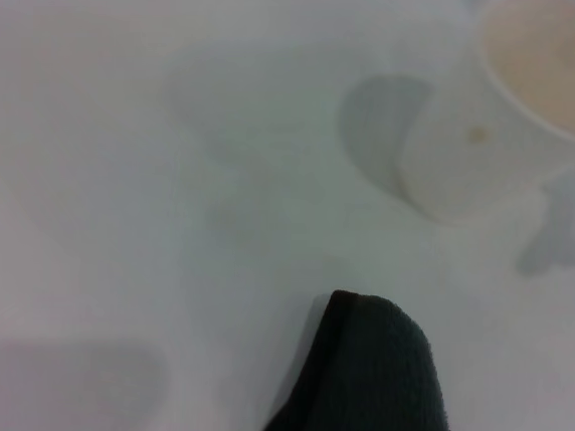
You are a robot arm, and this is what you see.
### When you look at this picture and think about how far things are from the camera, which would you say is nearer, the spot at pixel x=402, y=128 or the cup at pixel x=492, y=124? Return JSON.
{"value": "cup at pixel x=492, y=124"}

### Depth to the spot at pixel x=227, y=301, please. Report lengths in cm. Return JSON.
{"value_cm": 22.3}

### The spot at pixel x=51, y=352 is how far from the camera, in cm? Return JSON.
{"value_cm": 19.7}

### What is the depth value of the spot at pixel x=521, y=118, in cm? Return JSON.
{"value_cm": 19.9}

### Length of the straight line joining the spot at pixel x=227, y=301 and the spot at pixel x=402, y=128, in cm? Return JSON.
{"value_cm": 12.2}

